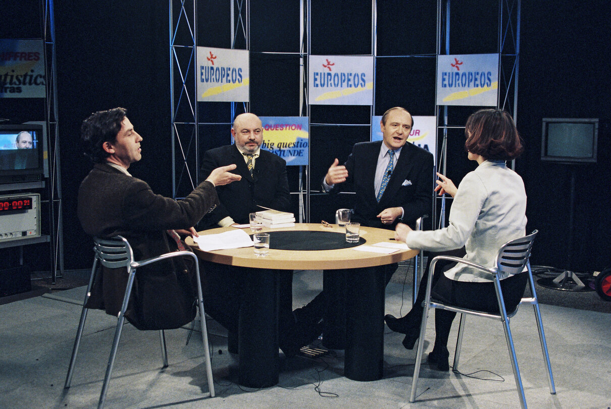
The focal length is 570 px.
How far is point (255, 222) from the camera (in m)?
3.51
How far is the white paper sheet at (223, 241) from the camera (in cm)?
312.1
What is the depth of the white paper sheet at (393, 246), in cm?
309.2
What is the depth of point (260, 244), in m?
2.79
